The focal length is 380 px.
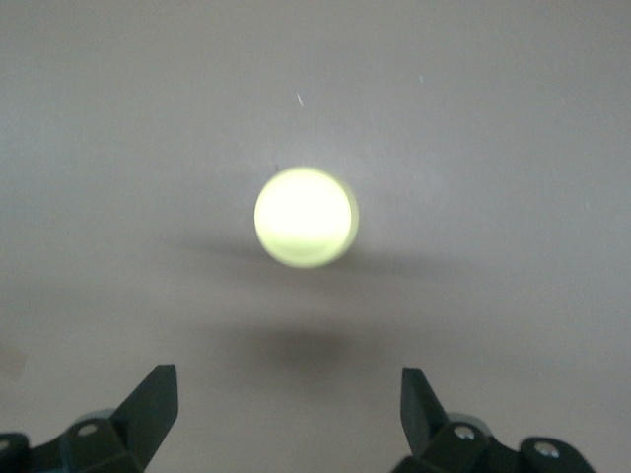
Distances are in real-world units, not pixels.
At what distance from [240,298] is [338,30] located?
224mm

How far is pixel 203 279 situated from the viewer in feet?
1.009

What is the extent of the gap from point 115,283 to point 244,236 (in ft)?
0.372

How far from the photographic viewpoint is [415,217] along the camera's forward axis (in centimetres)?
29.9

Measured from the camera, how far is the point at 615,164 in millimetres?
290

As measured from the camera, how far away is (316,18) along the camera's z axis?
0.964ft

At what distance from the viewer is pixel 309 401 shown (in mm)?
309

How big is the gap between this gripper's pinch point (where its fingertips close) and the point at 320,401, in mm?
163

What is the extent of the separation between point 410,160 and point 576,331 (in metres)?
0.188

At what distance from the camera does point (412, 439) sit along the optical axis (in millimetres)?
129

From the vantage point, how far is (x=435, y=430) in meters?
0.112

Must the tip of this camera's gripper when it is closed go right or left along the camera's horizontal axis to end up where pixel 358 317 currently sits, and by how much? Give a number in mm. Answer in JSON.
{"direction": "right", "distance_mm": 43}

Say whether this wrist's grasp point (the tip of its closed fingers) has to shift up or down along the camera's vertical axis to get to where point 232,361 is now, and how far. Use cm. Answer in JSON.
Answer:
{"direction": "down", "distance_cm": 4.1}

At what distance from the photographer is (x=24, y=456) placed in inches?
3.93

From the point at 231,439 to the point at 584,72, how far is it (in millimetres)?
402

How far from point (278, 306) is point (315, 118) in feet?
0.498

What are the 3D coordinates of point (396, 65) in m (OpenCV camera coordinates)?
(0.061, -0.133, 0.293)

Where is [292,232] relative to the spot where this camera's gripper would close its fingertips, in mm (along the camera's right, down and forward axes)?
(-4, -63, 56)

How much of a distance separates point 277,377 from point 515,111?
11.05 inches

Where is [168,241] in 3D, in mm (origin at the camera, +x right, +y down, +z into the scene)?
(-121, 3, 307)

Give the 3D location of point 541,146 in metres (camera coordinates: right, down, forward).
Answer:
(0.173, -0.071, 0.292)

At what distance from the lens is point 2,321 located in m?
0.316
